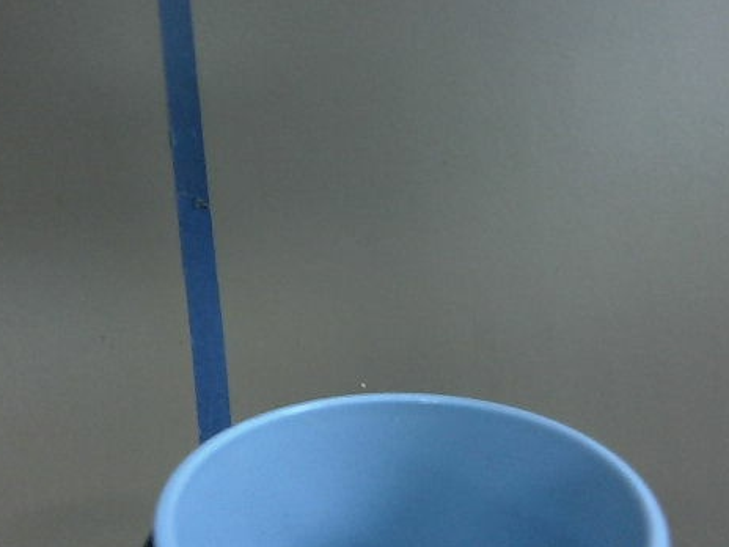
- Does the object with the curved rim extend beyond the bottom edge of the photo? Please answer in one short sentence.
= Yes, it extends beyond the bottom edge of the photo.
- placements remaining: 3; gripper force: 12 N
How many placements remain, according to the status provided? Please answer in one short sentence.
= There are 3 placements remaining.
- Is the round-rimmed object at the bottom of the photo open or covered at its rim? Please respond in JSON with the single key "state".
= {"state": "open"}
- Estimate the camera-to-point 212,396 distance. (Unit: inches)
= 8.8
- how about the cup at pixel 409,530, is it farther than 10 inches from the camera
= No
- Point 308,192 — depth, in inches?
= 9.2
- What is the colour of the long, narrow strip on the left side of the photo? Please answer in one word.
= Blue
